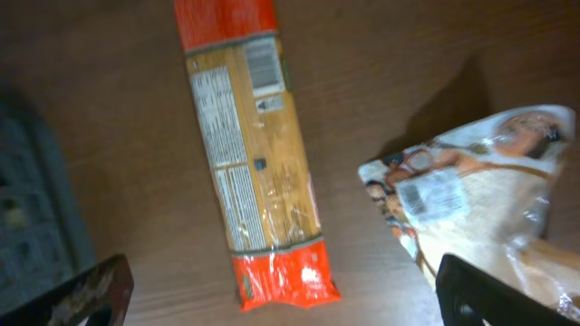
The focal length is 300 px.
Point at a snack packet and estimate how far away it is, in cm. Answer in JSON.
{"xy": [228, 28], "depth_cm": 24.0}
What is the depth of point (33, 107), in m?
0.295
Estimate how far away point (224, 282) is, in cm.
29.7
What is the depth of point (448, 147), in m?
0.236
